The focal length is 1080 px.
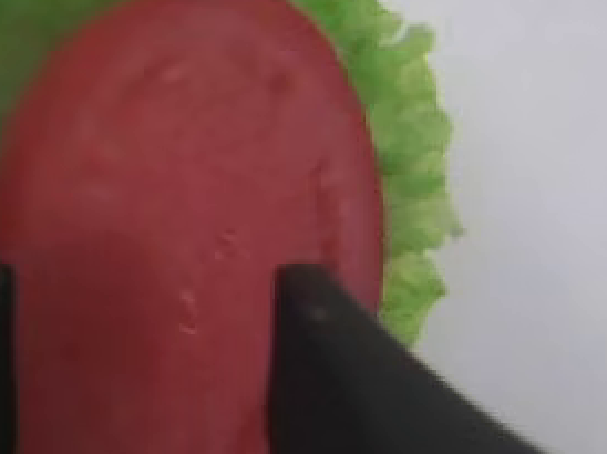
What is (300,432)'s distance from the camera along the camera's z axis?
0.355 ft

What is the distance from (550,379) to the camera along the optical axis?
230mm

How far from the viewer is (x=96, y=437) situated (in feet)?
0.427

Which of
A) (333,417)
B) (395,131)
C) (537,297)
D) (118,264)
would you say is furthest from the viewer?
(537,297)

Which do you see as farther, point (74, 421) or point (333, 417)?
point (74, 421)

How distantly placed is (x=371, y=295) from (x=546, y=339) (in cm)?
9.3

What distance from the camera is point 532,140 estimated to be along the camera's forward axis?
0.724 ft

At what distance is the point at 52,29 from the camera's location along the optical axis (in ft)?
0.549

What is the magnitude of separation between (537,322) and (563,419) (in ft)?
0.069

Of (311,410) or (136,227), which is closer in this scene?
(311,410)

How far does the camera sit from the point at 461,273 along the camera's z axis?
0.221 metres

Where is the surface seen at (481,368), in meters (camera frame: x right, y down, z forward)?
(0.035, 0.028, 0.226)

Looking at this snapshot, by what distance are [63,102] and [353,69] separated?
0.065 meters

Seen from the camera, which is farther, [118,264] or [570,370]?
[570,370]

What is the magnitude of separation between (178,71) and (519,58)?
10.5 centimetres

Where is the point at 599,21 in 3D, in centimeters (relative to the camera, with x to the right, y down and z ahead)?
(5.7, -4.1, 22.1)

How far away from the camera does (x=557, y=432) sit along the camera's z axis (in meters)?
0.233

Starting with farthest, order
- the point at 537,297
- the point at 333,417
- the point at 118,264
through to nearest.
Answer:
the point at 537,297 → the point at 118,264 → the point at 333,417

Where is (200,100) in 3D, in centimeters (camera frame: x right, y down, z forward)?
(-1.2, -1.5, 13.1)

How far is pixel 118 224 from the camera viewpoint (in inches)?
5.01

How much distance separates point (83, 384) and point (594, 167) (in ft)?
0.432

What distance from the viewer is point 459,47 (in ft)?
0.699
